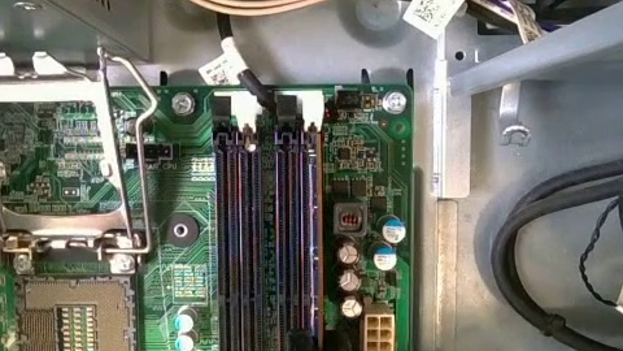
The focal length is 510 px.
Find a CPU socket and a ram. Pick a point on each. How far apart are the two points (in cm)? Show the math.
CPU socket: pixel (77, 329), depth: about 18.1 cm
Ram: pixel (321, 260), depth: about 16.8 cm
Difference in the image plane: about 9.0 cm
Depth difference = 18.1 - 16.8 = 1.3 cm
Straight-line distance = sqrt(difference in the image plane^2 + depth difference^2) = sqrt(9.0^2 + 1.3^2) = 9.1 cm
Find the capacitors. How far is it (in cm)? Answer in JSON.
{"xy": [384, 259], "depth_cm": 17.1}
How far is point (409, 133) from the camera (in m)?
0.177
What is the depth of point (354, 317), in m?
0.174
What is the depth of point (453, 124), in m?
0.180
